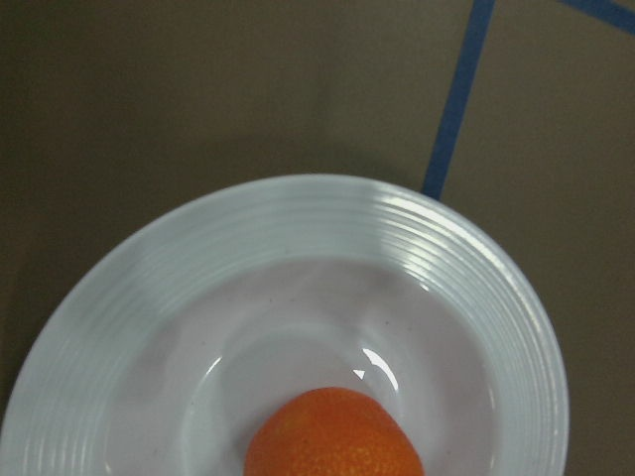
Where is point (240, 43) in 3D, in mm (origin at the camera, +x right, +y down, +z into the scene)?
(-31, -79, 185)

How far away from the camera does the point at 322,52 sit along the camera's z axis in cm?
19.2

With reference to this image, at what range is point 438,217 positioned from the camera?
0.170 meters

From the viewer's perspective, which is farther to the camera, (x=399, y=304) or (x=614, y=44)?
(x=614, y=44)

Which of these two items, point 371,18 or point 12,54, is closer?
point 12,54

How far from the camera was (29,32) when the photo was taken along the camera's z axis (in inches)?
6.65

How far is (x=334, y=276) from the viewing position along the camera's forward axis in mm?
176

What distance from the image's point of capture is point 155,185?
7.21 inches

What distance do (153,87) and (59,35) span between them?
1.48 inches

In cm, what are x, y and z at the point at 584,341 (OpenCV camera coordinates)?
(13.5, 5.1, 23.4)

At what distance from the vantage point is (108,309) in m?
0.151

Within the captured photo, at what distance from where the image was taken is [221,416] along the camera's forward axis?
7.36 inches

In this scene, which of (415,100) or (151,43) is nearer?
(151,43)

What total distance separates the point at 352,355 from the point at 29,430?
11.9 centimetres

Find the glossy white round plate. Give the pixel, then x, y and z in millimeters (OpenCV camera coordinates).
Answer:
(199, 258), at (-39, 6, 154)

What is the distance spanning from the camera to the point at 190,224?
15.0cm

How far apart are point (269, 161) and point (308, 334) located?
7.4 cm

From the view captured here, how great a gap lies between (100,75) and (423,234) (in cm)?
13.6
